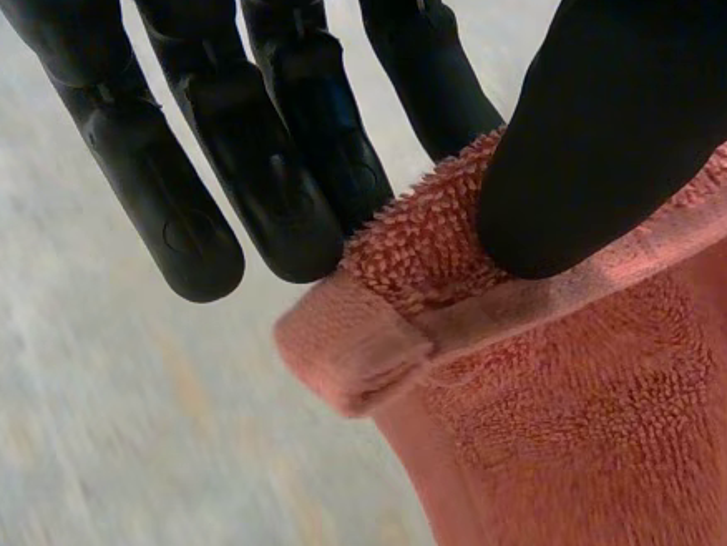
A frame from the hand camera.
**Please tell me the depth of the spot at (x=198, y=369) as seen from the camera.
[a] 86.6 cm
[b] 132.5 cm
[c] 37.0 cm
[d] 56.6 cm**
[d] 56.6 cm

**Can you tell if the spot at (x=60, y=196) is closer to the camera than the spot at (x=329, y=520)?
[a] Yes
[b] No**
[b] No

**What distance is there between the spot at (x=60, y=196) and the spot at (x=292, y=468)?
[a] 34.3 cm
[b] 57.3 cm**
[a] 34.3 cm

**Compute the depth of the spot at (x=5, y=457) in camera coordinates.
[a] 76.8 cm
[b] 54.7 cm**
[b] 54.7 cm

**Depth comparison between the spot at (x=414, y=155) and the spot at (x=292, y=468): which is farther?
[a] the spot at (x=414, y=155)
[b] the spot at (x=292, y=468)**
[a] the spot at (x=414, y=155)

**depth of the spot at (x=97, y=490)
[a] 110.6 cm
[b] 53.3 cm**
[b] 53.3 cm

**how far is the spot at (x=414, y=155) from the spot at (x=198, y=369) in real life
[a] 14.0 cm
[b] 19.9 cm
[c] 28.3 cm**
[c] 28.3 cm

